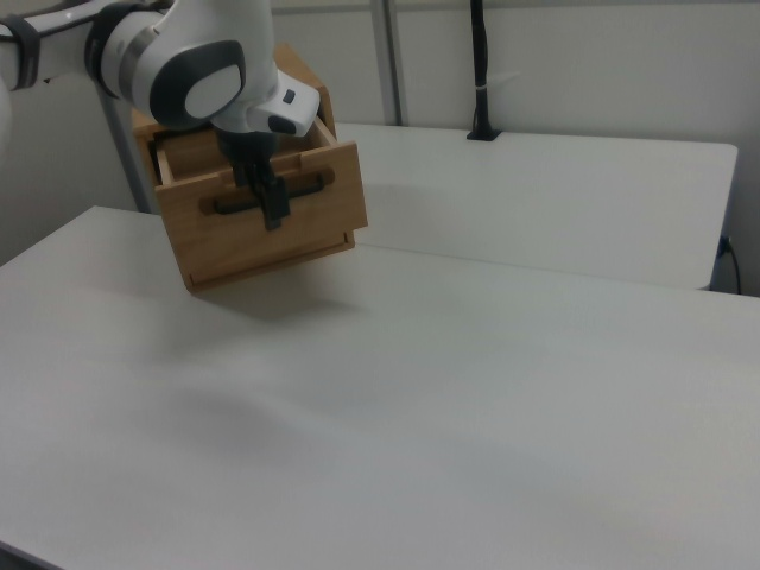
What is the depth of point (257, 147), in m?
0.860
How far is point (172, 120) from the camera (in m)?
0.714
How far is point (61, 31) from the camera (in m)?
0.693
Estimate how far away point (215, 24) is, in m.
0.699
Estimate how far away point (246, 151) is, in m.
0.859
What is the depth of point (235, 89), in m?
0.739
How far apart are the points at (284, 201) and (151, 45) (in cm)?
26.7
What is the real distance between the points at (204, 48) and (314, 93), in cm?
16.9
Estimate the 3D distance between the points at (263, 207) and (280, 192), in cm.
4.5
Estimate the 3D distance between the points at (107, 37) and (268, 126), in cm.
19.2
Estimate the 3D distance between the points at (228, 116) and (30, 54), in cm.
21.0
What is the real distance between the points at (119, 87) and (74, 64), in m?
0.057
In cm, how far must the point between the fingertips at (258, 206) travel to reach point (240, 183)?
4.5
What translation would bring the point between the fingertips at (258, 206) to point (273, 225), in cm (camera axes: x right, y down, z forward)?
2.8, 3.0, -4.3
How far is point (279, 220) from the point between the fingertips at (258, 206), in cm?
6.1
